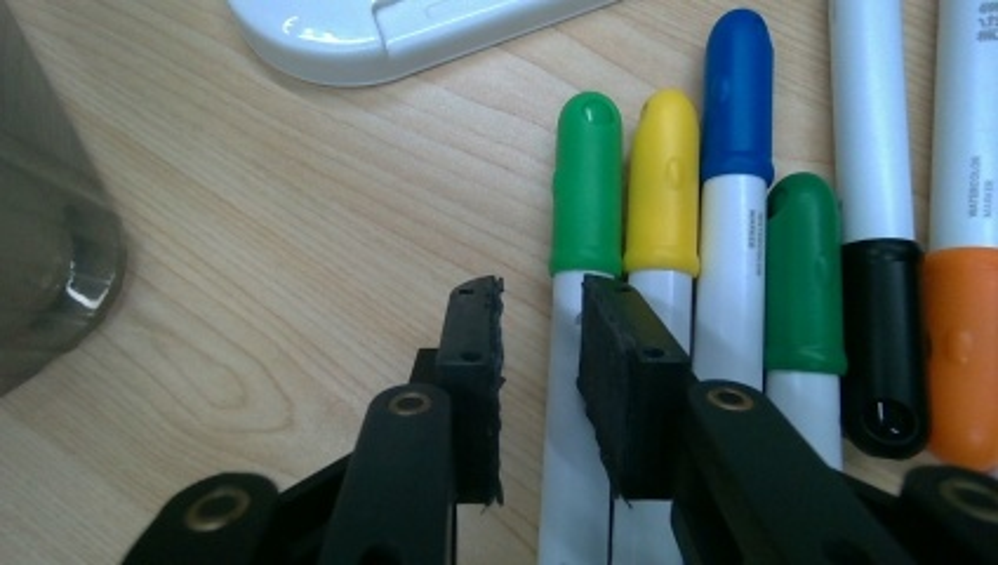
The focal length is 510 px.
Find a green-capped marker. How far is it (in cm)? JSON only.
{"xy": [591, 133], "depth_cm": 12.4}
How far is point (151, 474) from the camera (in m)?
0.127
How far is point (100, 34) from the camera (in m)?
0.154
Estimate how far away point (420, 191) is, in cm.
13.8
